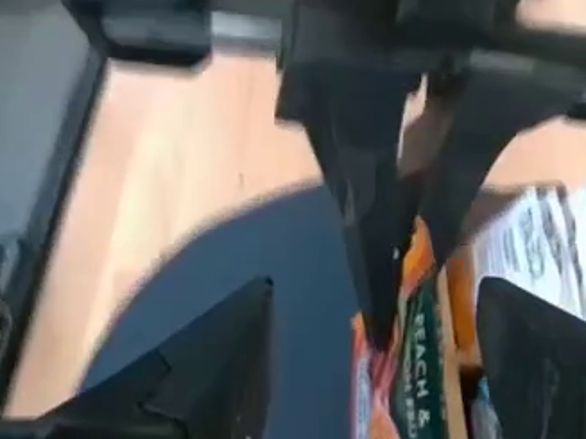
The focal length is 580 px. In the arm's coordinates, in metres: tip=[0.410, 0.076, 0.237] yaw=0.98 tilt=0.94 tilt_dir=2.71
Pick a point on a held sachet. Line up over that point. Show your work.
Held sachet: at (405, 373)
Going straight down, the gripper lands at: (400, 398)
Offset right in the image ≈ 0.003 m
Offset up in the image ≈ 0.007 m
Image right, in the arm's axes = (cos(yaw), sin(yaw)) = (cos(0.98), sin(0.98)) = (0.557, 0.830)
Image up, in the arm's axes = (-sin(yaw), cos(yaw)) = (-0.830, 0.557)
Move = offset right × image right + offset up × image up = 0.003 × (0.557, 0.830) + 0.007 × (-0.830, 0.557) = (-0.004, 0.006) m
Target = tip + move = (0.410, 0.076) + (-0.004, 0.006) = (0.406, 0.082) m
Distance to move = √((-0.004)² + 0.006²) = 0.007 m
Lined up before moving (within 0.02 m)? 0.007 < 0.02, so yes
